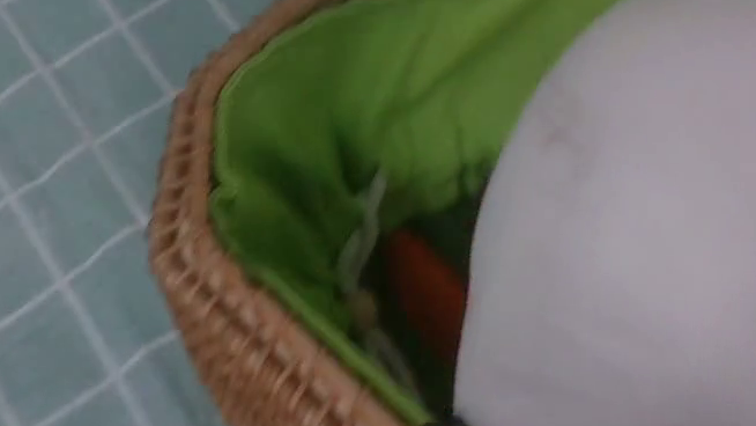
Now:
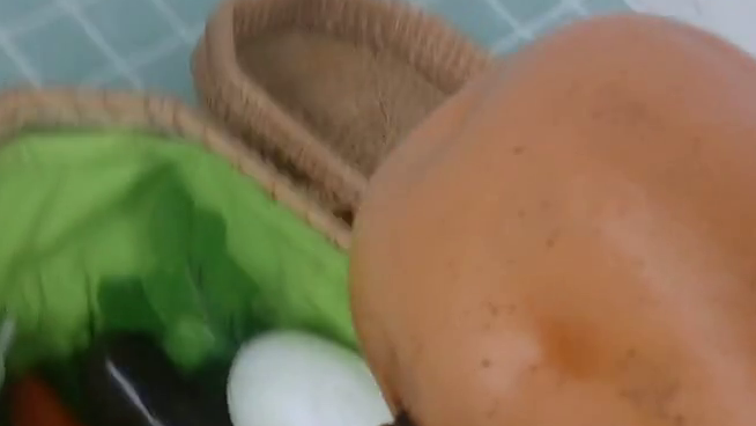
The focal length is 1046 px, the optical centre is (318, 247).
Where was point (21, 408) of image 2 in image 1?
[397, 264]
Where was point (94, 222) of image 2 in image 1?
[470, 62]
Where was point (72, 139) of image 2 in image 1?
out of view
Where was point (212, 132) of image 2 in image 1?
out of view
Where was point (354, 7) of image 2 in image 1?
out of view
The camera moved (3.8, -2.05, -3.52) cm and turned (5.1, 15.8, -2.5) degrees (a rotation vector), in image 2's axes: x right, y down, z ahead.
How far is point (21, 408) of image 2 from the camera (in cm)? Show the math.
In image 1: (397, 264)
Lens distortion: small
With the camera's turn undone = (397, 264) rotated by (-5.1, -15.8, 2.5) degrees = (102, 356)
Parallax in x = 102 − 21 = 81 px
Pixels from centre = 102 − 318 = -216 px
Depth = (focal length × move right − pixels from centre × move ahead) / parallax = (1046 × 3.8 − (-216) × (-3.52)) / 81 = (3974.8 − 760.32) / 81 = 3214.48 / 81 = 39.7 cm
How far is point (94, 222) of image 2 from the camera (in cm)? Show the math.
In image 1: (470, 62)
Lens distortion: small
With the camera's turn undone = (470, 62) rotated by (-5.1, -15.8, 2.5) degrees = (185, 158)
Parallax in x = 185 − 94 = 91 px
Pixels from centre = 185 − 318 = -133 px
Depth = (focal length × move right − pixels from centre × move ahead) / parallax = (1046 × 3.8 − (-133) × (-3.52)) / 91 = (3974.8 − 468.16) / 91 = 3506.64 / 91 = 38.5 cm
